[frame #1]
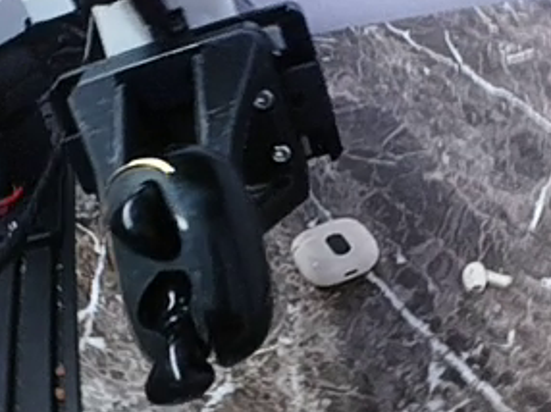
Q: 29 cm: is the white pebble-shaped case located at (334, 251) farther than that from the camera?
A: Yes
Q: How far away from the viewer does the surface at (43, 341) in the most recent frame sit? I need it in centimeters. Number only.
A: 40.7
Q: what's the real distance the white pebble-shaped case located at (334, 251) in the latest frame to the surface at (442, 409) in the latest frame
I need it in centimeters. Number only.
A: 12.2
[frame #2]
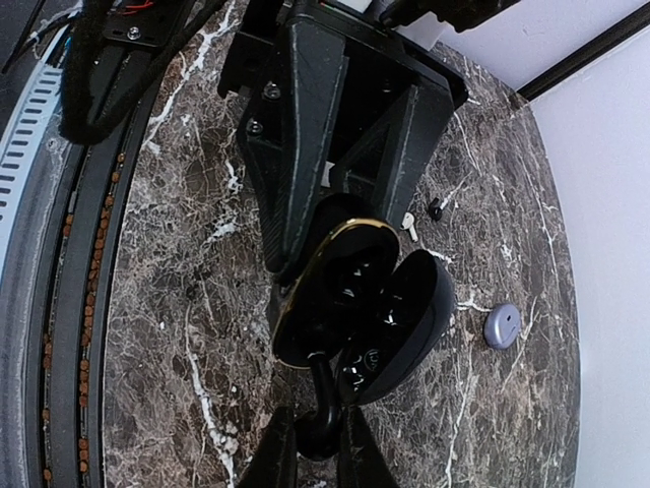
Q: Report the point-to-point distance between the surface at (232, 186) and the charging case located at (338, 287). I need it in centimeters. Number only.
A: 21.8
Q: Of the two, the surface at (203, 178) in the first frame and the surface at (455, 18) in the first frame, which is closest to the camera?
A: surface at (203, 178) in the first frame
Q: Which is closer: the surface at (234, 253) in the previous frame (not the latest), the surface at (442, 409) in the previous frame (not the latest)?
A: surface at (234, 253) in the previous frame (not the latest)
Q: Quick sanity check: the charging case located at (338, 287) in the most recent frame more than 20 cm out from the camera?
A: No
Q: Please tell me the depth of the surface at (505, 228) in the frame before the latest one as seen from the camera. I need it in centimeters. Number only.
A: 44.8
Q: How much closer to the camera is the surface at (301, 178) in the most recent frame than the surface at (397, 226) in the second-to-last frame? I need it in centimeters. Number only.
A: 36.5
